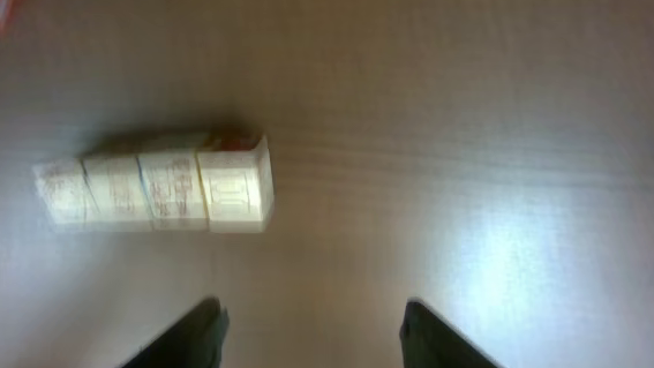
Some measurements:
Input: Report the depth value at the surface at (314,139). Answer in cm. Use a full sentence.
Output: The distance between the lens and the surface at (314,139) is 20.4 cm.
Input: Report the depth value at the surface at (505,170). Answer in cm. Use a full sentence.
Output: The distance between the lens and the surface at (505,170) is 20.5 cm.
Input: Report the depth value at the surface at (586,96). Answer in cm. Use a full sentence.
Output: The distance between the lens and the surface at (586,96) is 18.6 cm.
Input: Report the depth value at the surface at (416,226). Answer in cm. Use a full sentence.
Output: The distance between the lens and the surface at (416,226) is 22.4 cm.
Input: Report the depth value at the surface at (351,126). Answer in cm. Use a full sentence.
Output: The distance between the lens and the surface at (351,126) is 20.0 cm.
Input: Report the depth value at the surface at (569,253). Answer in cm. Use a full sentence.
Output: The distance between the lens and the surface at (569,253) is 22.5 cm.
